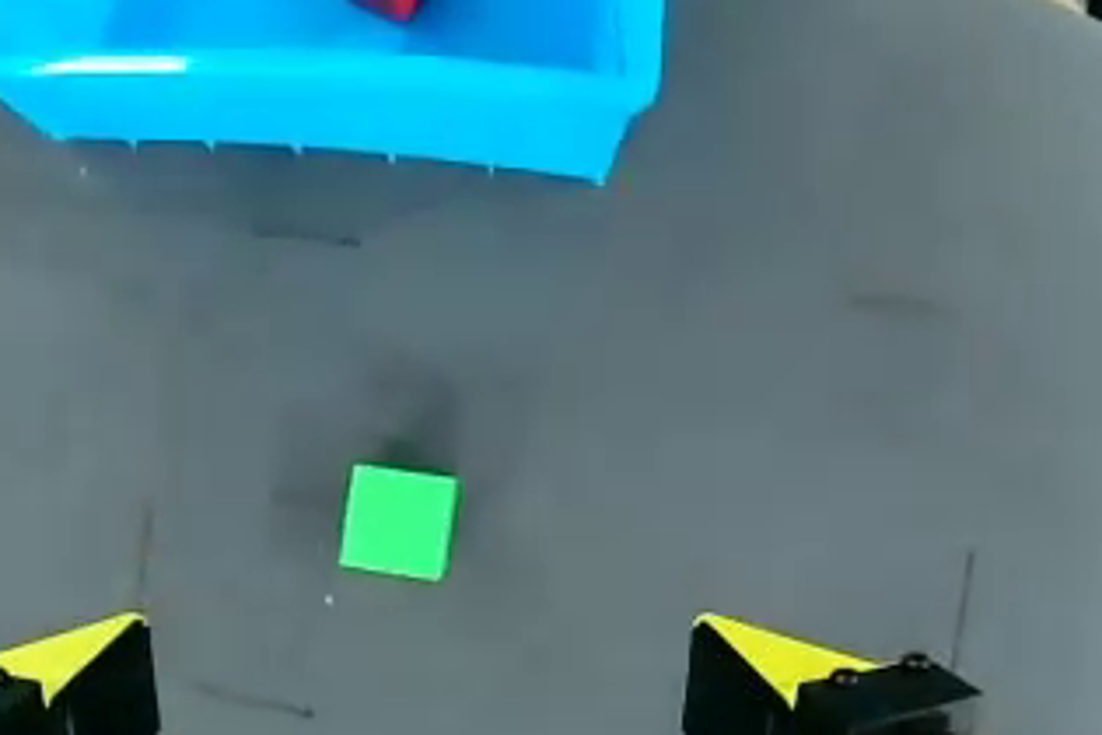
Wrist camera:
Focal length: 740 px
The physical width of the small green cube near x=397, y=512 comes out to 0.030 meters.
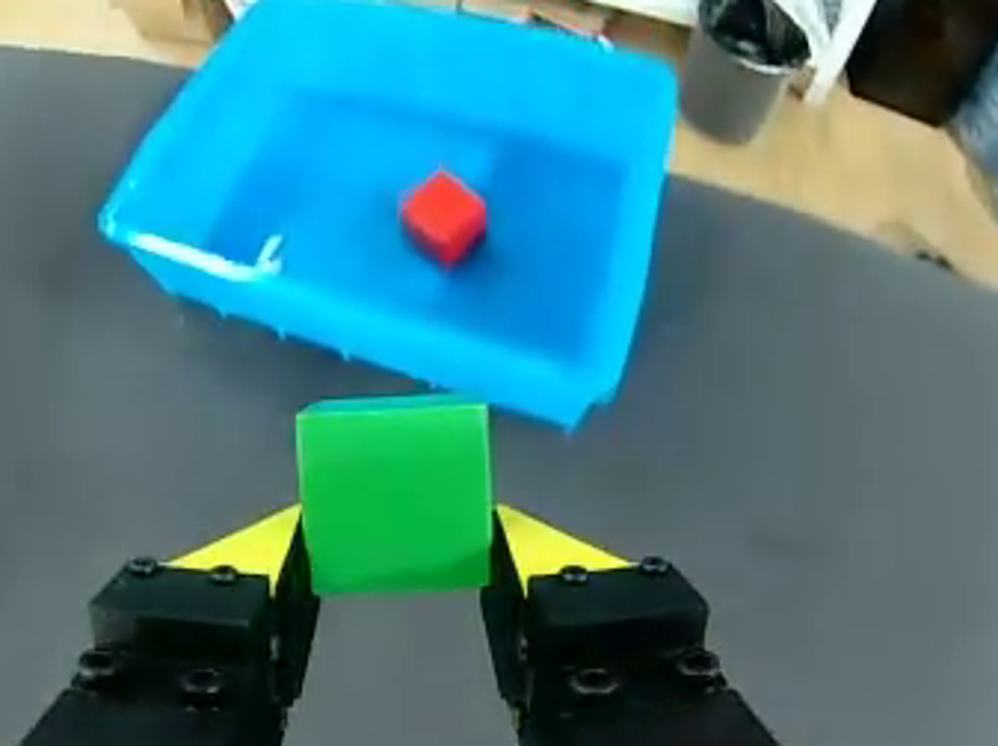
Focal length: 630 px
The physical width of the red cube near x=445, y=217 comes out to 0.038 meters.
